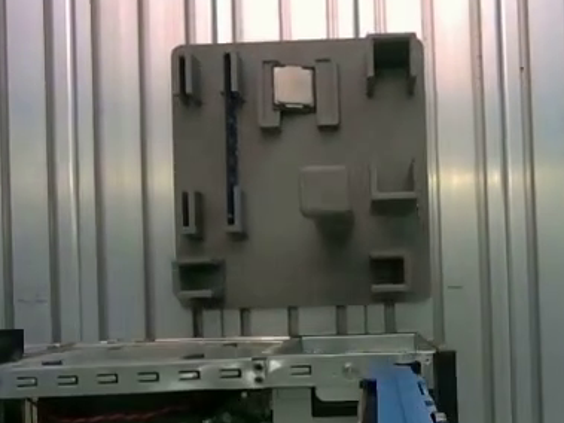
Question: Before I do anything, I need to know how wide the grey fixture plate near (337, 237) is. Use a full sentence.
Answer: The real-world width of the grey fixture plate near (337, 237) is close to 0.205 metres.

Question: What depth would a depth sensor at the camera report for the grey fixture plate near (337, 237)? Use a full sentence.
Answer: The photo places the grey fixture plate near (337, 237) at a depth of 0.480 metres.

